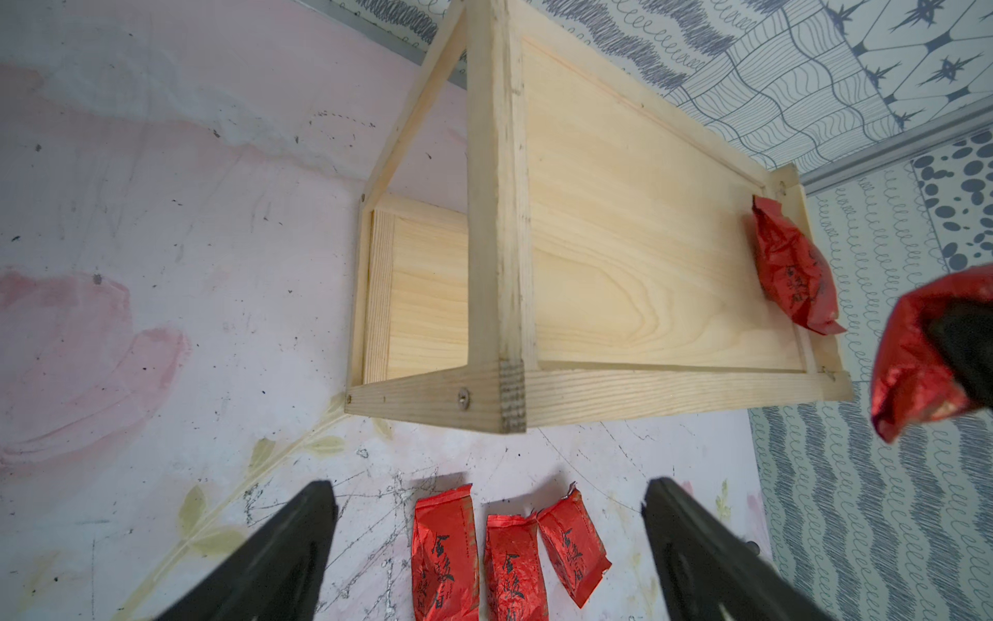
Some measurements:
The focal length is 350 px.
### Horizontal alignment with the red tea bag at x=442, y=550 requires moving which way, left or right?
left

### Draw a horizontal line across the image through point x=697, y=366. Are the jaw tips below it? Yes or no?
yes

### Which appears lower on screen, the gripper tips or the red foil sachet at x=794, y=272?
the gripper tips

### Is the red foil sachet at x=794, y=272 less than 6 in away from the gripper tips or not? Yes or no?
no

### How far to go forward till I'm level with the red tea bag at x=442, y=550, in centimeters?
10 cm

